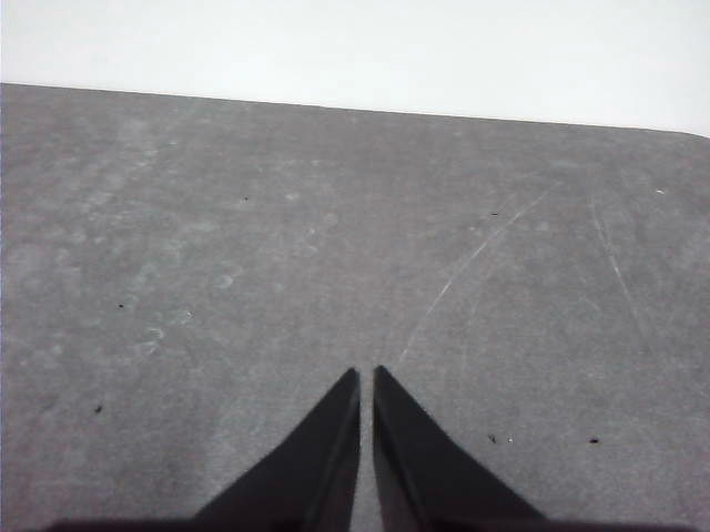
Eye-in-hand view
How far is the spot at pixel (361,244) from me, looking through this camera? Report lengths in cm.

Close to 39.7 centimetres.

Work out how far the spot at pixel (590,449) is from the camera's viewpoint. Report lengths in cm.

Approximately 25.2 centimetres.

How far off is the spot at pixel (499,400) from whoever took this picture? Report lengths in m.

It's about 0.273 metres away.

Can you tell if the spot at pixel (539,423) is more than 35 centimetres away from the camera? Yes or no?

No.

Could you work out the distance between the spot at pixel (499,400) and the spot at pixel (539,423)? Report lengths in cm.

2.3 centimetres or so.

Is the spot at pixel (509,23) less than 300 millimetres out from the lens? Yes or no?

No.

